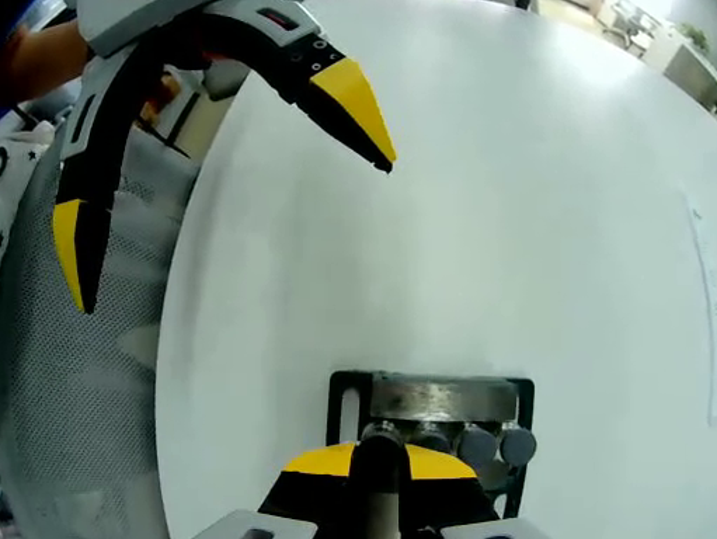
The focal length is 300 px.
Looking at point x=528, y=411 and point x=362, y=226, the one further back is point x=362, y=226.
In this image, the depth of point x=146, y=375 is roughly 8.6 inches.
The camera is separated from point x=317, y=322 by 8.0 inches.
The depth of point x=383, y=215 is 8.8 inches.
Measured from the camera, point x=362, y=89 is 4.0 inches away.
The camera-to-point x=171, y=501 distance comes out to 6.5 inches.
